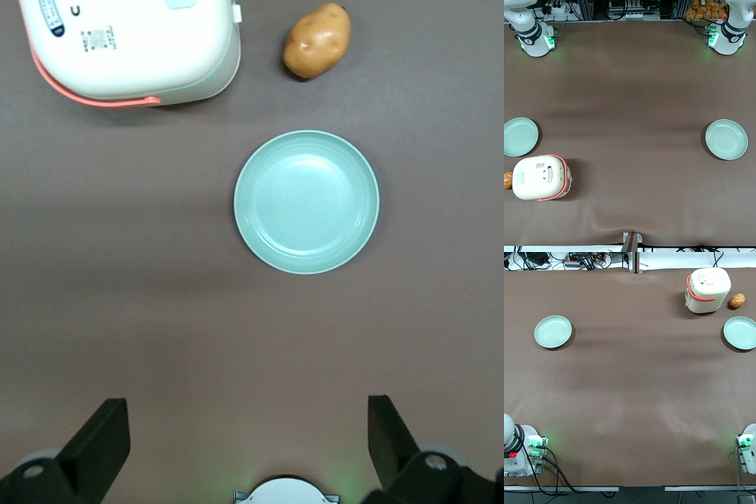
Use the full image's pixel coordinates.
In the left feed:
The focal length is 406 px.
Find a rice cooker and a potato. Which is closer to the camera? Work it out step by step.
Rice cooker: pixel (131, 47), depth ≈ 36.7 cm
Potato: pixel (317, 42), depth ≈ 48.0 cm
Depths: 36.7 < 48.0
Closer to the camera: rice cooker
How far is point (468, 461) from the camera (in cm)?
68.8
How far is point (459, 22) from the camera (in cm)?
52.1
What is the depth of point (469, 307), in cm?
61.7
